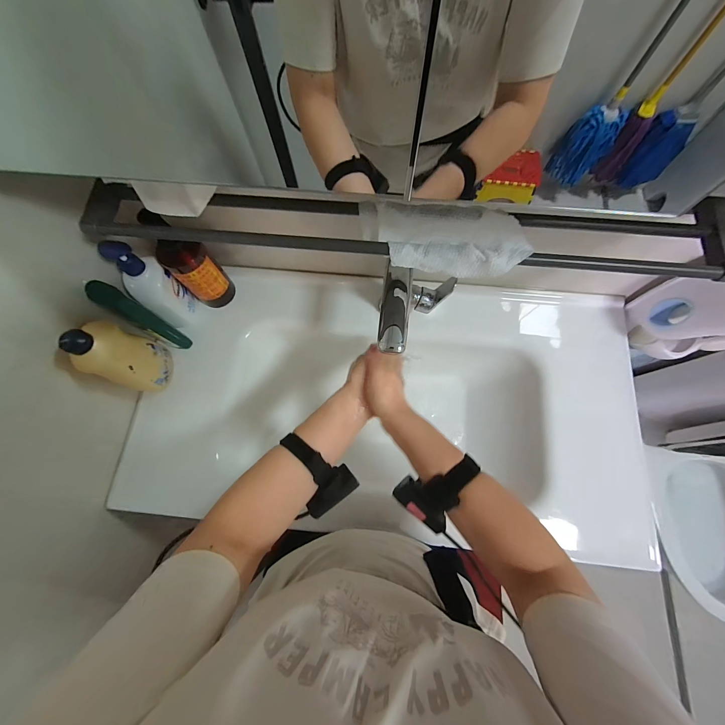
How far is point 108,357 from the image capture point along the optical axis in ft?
1.435

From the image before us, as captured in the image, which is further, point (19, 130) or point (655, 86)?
point (655, 86)

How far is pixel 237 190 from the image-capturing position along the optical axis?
317 mm

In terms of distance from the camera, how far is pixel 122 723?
5.95 inches

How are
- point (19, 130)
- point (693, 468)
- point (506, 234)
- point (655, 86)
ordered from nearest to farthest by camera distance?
point (506, 234)
point (19, 130)
point (693, 468)
point (655, 86)

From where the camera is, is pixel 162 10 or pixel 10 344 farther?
pixel 162 10

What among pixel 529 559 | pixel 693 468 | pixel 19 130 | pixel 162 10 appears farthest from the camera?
pixel 693 468

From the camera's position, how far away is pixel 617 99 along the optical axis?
1.327 meters

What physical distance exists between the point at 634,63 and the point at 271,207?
183.7 centimetres

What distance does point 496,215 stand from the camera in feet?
1.178

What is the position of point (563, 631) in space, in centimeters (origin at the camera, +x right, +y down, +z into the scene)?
(14.8, 19.8, 22.4)

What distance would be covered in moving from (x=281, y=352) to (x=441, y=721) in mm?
565

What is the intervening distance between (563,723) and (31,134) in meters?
0.830

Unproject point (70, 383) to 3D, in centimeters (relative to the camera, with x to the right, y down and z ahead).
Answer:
(-45.4, 3.2, 47.4)

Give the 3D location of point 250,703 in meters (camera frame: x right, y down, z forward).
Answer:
(-0.062, 0.190, 0.169)

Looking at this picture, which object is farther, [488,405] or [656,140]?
[656,140]

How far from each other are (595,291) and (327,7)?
0.637 m

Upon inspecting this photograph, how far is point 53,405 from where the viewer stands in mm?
469

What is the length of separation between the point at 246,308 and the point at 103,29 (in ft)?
1.604

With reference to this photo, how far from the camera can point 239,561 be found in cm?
28.1

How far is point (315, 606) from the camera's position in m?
0.240

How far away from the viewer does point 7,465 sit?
0.426 m

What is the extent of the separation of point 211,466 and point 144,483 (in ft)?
0.348
